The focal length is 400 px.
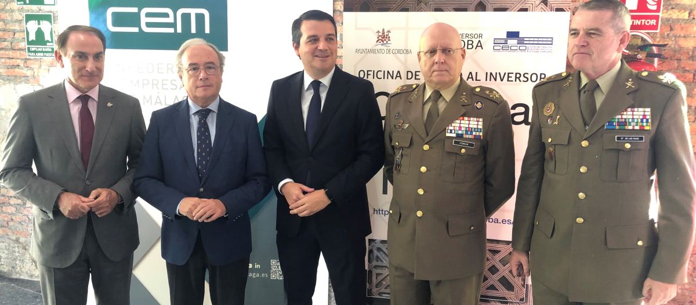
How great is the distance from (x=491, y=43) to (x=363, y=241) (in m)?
1.62

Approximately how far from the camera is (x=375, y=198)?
118 inches

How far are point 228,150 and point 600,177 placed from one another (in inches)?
71.6

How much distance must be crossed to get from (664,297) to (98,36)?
3087 millimetres

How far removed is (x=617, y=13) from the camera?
166 centimetres

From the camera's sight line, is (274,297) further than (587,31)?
Yes

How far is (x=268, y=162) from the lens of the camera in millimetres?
2299

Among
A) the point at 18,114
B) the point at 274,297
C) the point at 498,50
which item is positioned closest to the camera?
the point at 18,114

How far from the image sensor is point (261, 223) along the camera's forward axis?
10.5ft

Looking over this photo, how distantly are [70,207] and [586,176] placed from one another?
2.52m

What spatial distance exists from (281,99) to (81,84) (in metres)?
1.11

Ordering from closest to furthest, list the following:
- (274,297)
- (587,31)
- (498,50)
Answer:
(587,31)
(498,50)
(274,297)

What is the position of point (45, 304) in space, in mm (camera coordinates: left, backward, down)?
(1753, -2293, 881)

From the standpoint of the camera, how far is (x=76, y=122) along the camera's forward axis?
2.25m

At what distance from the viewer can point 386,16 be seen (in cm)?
285

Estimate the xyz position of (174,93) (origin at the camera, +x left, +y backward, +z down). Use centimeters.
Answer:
(140, -318, -48)

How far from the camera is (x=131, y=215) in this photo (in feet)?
7.90

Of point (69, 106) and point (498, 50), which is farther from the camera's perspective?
point (498, 50)

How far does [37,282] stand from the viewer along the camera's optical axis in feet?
12.7

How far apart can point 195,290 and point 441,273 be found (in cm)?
136

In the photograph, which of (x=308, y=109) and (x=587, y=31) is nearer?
(x=587, y=31)

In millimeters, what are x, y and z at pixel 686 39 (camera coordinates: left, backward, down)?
(-2363, -2762, -790)

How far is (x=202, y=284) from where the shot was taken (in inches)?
88.7
